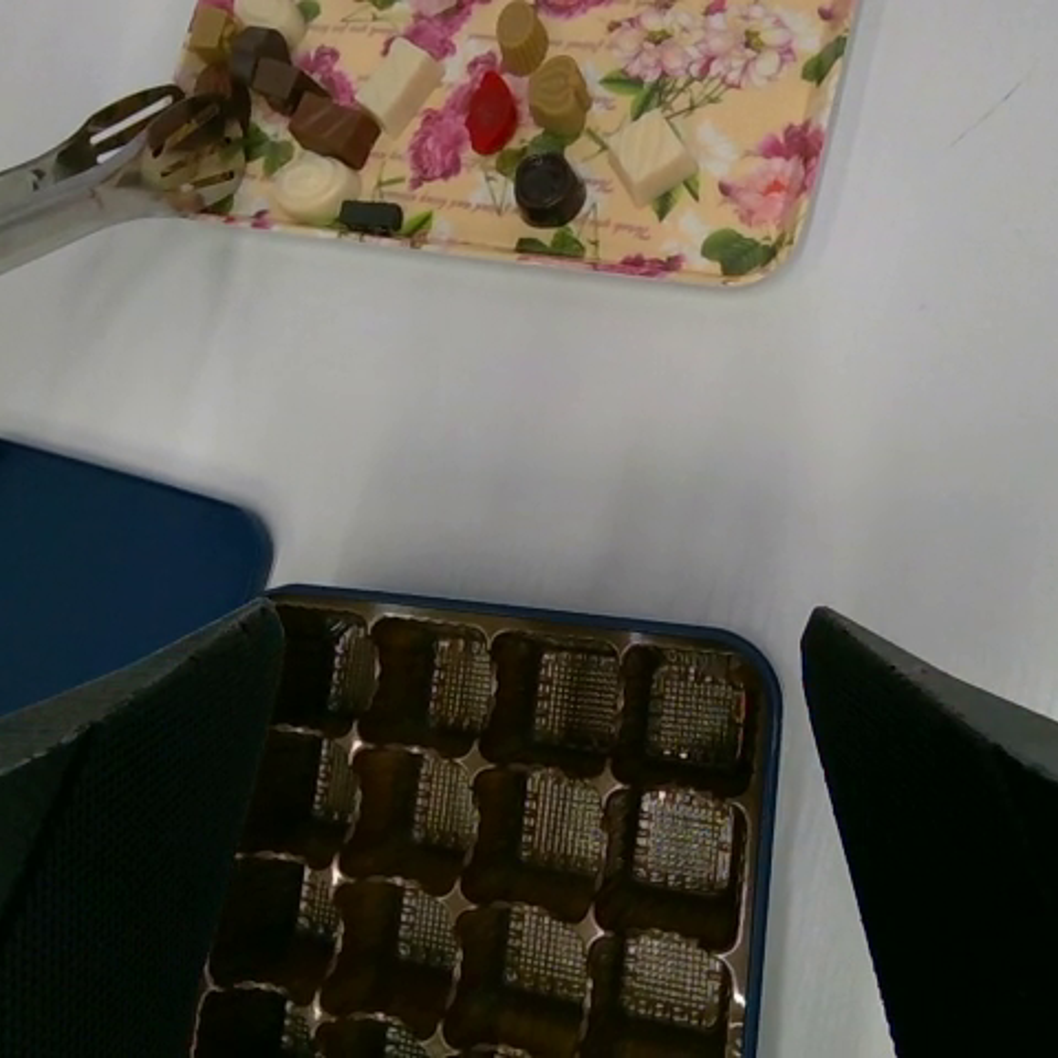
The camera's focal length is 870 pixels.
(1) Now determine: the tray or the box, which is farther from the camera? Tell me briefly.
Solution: Farther: the tray
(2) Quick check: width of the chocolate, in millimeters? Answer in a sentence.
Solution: That'd be about 25 mm.
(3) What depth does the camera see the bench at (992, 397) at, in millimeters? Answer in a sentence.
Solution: It's 293 mm away.
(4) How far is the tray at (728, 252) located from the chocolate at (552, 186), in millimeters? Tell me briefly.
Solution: 72 mm or so.
